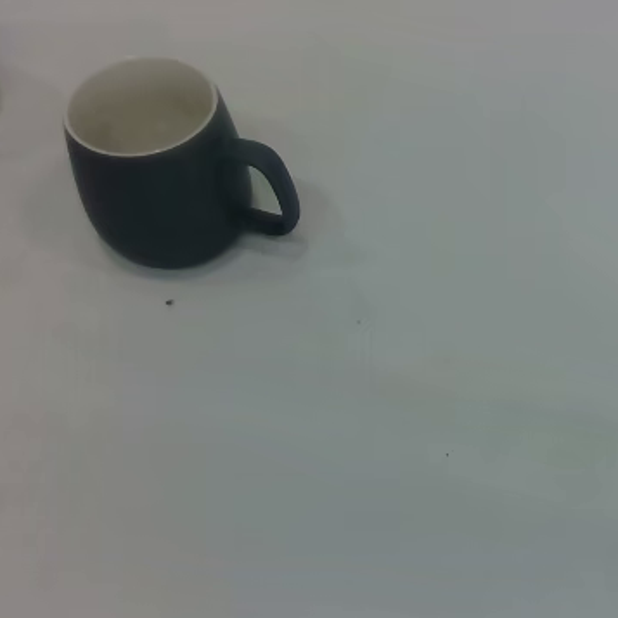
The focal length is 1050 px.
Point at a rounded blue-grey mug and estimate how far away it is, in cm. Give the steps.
Location: (163, 173)
Endpoints: (140, 60), (212, 260)
Size in the image = √((212 - 140)² + (260 - 60)²) = 213 px
Actual size ≈ 11.2 cm
Depth = focal length × actual size / size in the image = 1050 × 11.2 / 213 = 55.2 cm
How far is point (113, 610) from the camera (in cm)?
49.8
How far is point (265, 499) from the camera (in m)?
0.529
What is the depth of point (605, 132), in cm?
66.7
